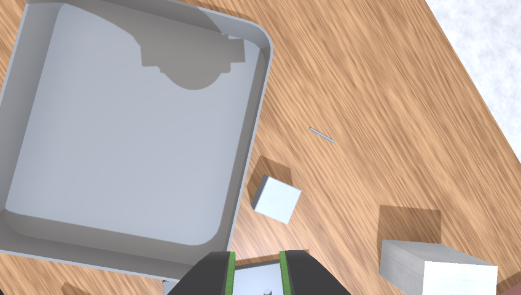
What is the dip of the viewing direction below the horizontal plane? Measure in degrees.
82°
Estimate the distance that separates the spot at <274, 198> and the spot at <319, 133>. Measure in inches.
3.9 inches
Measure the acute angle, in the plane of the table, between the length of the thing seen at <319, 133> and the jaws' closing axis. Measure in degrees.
29°
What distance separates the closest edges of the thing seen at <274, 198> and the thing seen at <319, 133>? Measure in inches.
2.7 inches
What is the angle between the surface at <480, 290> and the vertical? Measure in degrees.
90°
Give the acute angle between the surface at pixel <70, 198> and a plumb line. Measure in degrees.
90°
